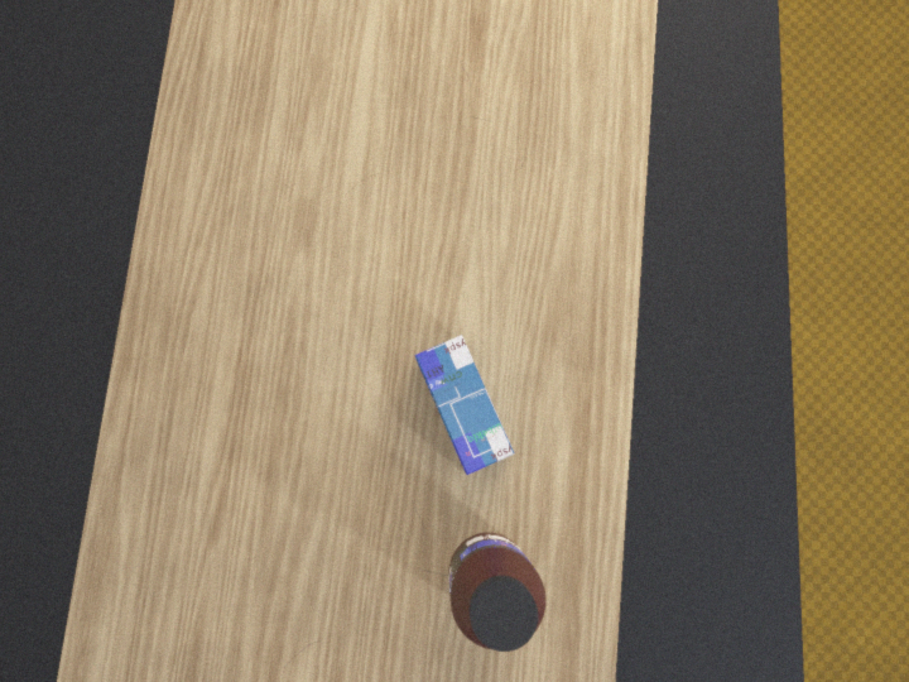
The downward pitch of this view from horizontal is 81°.
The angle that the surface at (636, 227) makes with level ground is 2°.
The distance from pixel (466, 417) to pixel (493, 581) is 11 centimeters.
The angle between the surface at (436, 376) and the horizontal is 0°.
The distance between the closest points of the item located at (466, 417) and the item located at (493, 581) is 4 centimeters.
